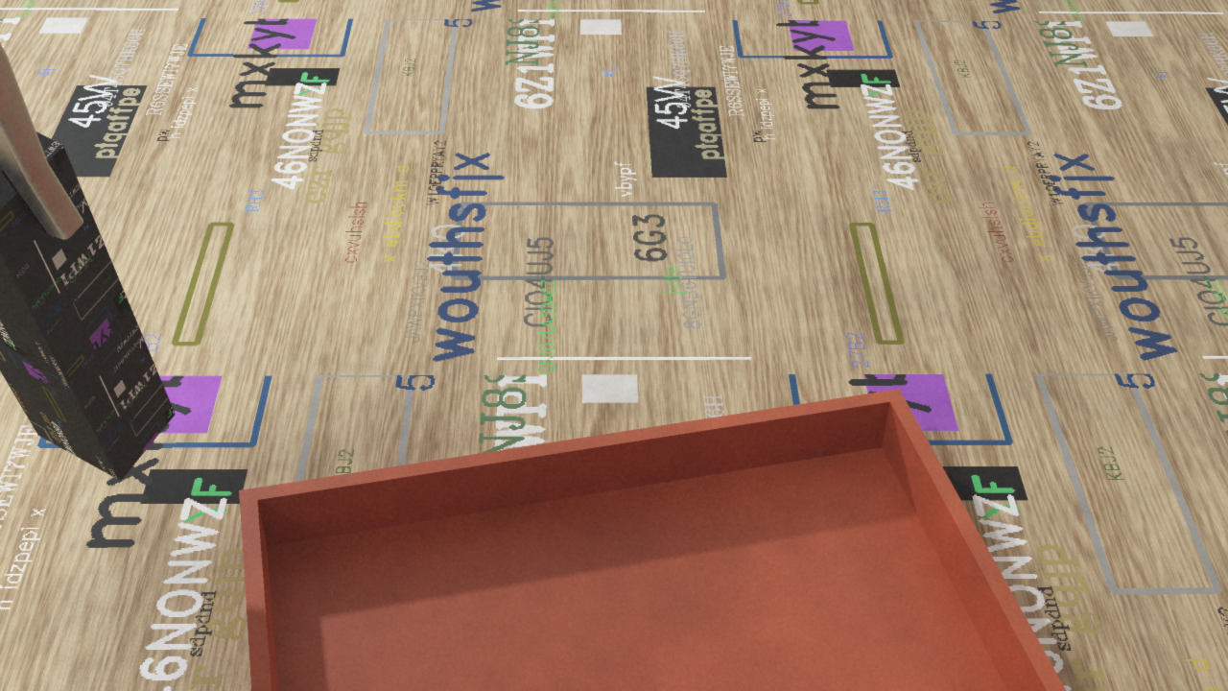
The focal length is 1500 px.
How far is pixel column 874, row 413 from where the picture was taken?
Answer:
28.4 in from the camera.
Distance from pixel column 878, row 557 to pixel column 1123, row 443?
Answer:
I'd say 6.1 in.
Pixel column 965, row 209 closer than pixel column 878, row 557? Write 1 for yes and 0 for no.
Answer:
0
Please report the distance between the lens and pixel column 859, row 388.
Answer:
30.5 in from the camera.
Distance of pixel column 677, row 596 from the lens?
Answer:
Approximately 26.2 in.
From this vantage point, how far off is pixel column 428, row 495?
Answer:
It's 27.0 in away.
